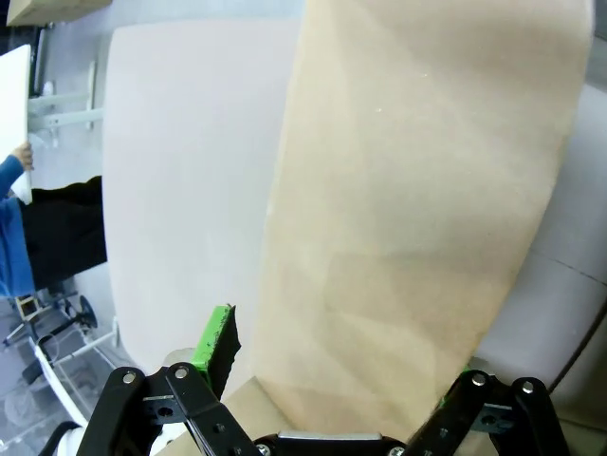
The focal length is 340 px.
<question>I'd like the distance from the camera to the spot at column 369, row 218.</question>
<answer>135 millimeters</answer>
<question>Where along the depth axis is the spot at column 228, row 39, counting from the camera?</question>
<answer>282 millimeters</answer>
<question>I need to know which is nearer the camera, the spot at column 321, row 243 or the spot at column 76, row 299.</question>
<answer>the spot at column 321, row 243</answer>
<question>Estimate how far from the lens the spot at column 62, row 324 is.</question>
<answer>2605 millimeters</answer>
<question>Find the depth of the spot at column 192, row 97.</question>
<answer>324 millimeters</answer>
